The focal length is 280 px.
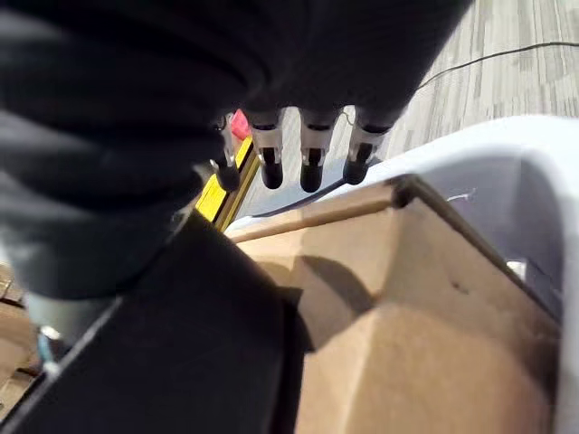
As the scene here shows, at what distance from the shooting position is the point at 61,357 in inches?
3.21

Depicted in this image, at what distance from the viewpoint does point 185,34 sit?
2.05 inches

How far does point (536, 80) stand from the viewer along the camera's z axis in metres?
0.692

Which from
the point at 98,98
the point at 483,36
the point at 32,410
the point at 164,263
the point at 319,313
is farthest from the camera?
the point at 483,36

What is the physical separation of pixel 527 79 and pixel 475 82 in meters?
0.145

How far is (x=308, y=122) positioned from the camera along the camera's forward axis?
134 millimetres

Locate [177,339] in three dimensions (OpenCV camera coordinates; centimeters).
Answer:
(-3.2, 3.5, 9.4)

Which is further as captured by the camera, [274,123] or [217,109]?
[274,123]

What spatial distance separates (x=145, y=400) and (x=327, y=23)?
0.110 meters

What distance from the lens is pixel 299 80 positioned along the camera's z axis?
0.275ft

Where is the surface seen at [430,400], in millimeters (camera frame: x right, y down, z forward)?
(59, 65, 111)

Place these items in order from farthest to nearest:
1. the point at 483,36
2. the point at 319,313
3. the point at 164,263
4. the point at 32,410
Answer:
the point at 483,36 → the point at 319,313 → the point at 164,263 → the point at 32,410

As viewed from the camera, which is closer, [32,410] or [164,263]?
[32,410]

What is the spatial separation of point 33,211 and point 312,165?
0.133m

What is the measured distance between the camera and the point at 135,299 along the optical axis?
0.295 ft

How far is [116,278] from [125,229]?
17 millimetres

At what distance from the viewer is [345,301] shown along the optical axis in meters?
0.113

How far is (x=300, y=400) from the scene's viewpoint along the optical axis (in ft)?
0.346

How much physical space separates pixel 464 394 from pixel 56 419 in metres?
0.146

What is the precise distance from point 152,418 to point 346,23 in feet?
0.382

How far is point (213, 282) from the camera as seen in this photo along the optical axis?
105 millimetres

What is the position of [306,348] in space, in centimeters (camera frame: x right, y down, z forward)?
(1.2, 4.6, 11.3)
